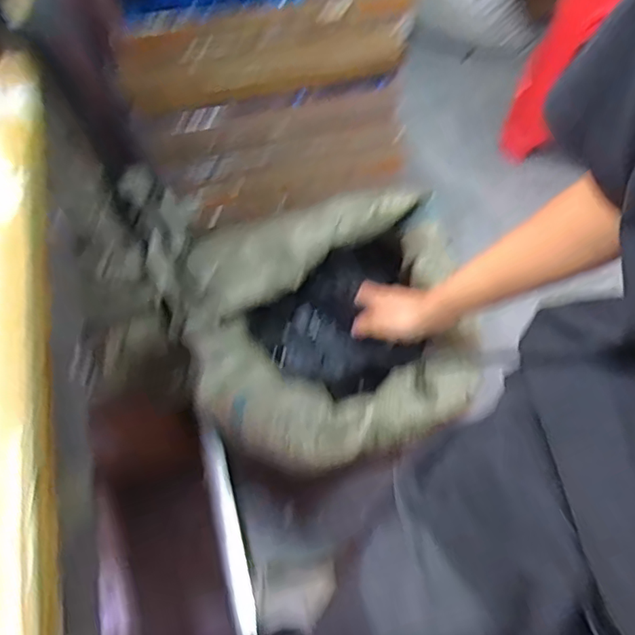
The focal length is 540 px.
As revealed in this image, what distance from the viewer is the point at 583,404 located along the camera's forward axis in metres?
0.321

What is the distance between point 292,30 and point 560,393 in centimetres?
71.8

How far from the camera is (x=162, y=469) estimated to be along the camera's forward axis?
2.976 ft

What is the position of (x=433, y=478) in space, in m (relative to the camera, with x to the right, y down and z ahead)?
(0.083, 0.115, 0.380)

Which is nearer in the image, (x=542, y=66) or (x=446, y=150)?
(x=542, y=66)

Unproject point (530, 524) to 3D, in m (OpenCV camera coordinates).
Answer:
(0.128, 0.124, 0.315)

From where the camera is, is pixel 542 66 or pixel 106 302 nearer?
pixel 106 302

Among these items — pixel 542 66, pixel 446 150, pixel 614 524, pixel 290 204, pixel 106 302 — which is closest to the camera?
pixel 614 524

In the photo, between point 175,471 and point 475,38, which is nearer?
point 175,471

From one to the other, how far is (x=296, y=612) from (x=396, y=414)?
316 millimetres

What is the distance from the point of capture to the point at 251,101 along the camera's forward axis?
900mm

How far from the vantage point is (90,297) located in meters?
0.669

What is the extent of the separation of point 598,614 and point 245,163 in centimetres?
87.6

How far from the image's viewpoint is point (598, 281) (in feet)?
1.341

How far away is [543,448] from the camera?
13.07 inches

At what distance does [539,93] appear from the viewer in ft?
4.179

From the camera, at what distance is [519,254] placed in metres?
0.438

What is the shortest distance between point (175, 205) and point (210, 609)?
2.245 feet

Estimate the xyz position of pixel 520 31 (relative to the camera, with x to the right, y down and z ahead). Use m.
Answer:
(0.597, -0.842, 1.569)

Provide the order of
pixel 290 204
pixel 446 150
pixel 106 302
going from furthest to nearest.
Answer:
pixel 446 150
pixel 290 204
pixel 106 302

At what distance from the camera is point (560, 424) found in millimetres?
331

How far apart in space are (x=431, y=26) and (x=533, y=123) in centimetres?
44.7

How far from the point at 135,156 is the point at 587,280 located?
715 mm
